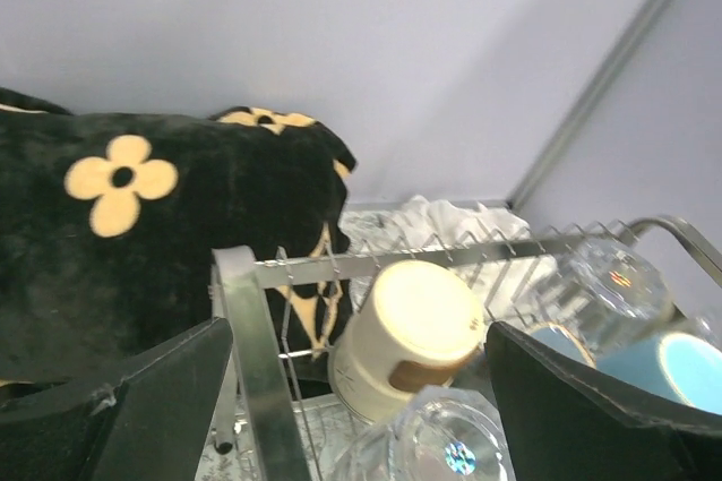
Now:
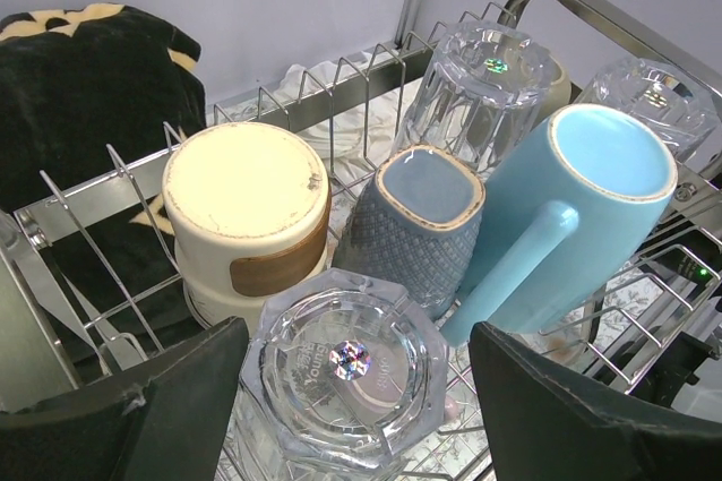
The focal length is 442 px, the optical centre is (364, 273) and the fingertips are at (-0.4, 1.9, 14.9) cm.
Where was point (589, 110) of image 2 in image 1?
[697, 344]
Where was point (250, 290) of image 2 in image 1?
[399, 384]
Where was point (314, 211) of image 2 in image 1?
[467, 346]
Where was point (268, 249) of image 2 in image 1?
[430, 361]
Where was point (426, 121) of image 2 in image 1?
[549, 298]
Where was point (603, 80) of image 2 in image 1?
[706, 317]
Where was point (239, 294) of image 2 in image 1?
[389, 384]
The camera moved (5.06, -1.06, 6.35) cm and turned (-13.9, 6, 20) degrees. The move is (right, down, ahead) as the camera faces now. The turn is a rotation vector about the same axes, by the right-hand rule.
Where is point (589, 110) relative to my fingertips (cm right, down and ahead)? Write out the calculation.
In image 1: (697, 344)
Lens distortion: small, but the point shifts too little to triangulate reliably
Estimated depth ≈ 19.6 cm
Right of the camera ≈ 10.1 cm
Down from the camera ≈ -7.4 cm
Offset = (right, down, depth) − fingertips = (10.1, -7.4, 19.6) − (-0.4, 1.9, 14.9) = (10.5, -9.3, 4.7) cm
If I closed now, would that point be between the fingertips? no
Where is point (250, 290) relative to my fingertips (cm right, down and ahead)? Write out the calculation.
In image 1: (399, 384)
Lens distortion: small
Corrected for the turn = (399, 384) rotated by (13.9, -6, -20) degrees = (369, 266)
Shift in x = 369 − 250 = 119 px
Pixels from centre = 369 − 364 = 5 px
Depth = (focal length × move right − pixels from centre × move ahead) ÷ shift = (442 × 5.06 − 5 × 6.35) ÷ 119 = (2236.52 − 31.75) ÷ 119 = 2204.77 ÷ 119 = 18.5 cm
Right of the camera = (x − centre x) × depth ÷ focal length = (250 − 364) × 18.5 ÷ 442 = -4.8 cm
Down from the camera = (y − centre y) × depth ÷ focal length = (290 − 273) × 18.5 ÷ 442 = 0.7 cm
Offset = (right, down, depth) − fingertips = (-4.8, 0.7, 18.5) − (-0.4, 1.9, 14.9) = (-4.4, -1.2, 3.6) cm
If I closed now, would that point be between the fingertips? no
